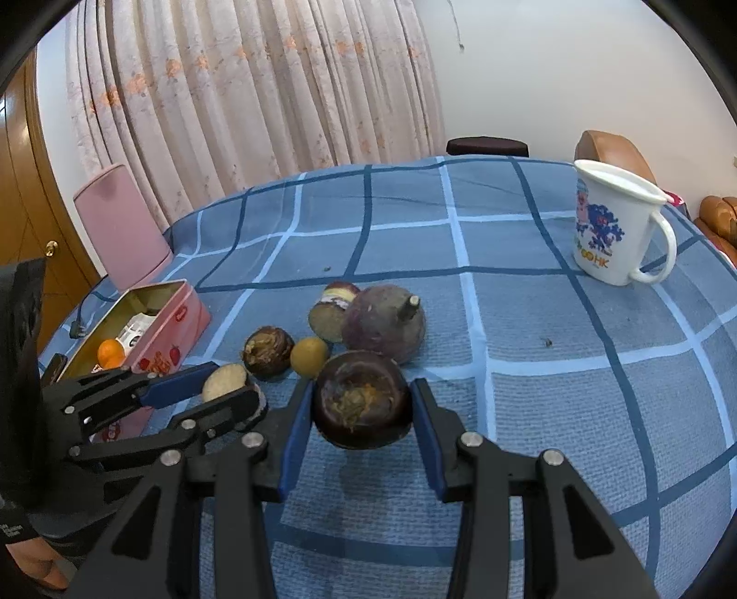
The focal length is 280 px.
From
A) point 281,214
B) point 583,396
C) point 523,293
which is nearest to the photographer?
point 583,396

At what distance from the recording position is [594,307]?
16.8cm

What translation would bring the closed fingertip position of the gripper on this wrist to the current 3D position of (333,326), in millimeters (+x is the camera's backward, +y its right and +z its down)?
(-58, -19, -29)

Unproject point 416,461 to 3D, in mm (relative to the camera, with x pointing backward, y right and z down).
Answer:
(-126, 28, 73)

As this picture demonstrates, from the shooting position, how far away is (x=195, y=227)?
0.437 meters

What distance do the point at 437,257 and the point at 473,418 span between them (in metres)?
0.162

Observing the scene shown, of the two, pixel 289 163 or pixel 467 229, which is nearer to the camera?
pixel 467 229

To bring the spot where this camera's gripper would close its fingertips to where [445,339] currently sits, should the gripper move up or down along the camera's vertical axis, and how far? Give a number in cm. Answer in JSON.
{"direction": "up", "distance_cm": 2.1}

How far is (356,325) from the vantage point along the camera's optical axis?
154mm

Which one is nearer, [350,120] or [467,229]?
[467,229]

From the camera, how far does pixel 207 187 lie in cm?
94.5

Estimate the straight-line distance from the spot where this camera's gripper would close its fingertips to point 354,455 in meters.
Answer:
0.037

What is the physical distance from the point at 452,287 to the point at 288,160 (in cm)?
130.8

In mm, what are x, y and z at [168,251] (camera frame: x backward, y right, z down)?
(-438, -364, -121)

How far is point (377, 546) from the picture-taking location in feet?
0.315

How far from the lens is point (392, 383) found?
0.110 m

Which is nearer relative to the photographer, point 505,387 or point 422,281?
point 505,387

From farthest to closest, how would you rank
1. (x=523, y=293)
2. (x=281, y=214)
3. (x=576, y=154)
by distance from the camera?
(x=576, y=154)
(x=281, y=214)
(x=523, y=293)

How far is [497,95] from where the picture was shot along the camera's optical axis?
155.4 cm

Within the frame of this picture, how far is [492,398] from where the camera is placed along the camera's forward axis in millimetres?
137

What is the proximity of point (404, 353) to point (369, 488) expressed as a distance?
0.075 metres

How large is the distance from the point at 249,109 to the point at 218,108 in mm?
149

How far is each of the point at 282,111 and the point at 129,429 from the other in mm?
1416

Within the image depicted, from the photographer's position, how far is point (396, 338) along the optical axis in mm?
150

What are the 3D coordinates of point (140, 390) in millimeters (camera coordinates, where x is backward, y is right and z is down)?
(-124, -129, 44)

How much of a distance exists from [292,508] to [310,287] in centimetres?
18.8

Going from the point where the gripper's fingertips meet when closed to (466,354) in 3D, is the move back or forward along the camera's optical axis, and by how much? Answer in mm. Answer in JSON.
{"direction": "forward", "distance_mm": 35}
